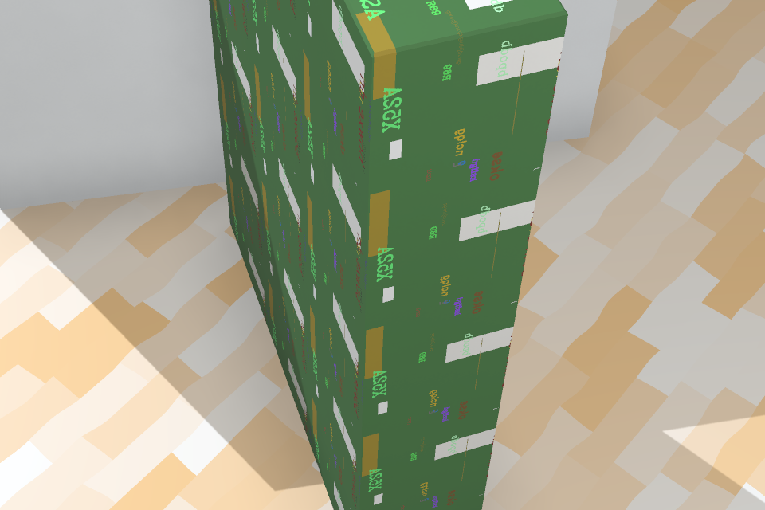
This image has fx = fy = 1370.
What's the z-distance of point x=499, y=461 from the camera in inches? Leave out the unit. 23
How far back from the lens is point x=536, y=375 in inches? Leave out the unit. 25
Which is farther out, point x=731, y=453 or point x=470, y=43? point x=731, y=453
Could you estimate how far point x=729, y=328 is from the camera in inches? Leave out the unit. 25
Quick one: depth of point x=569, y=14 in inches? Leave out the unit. 25
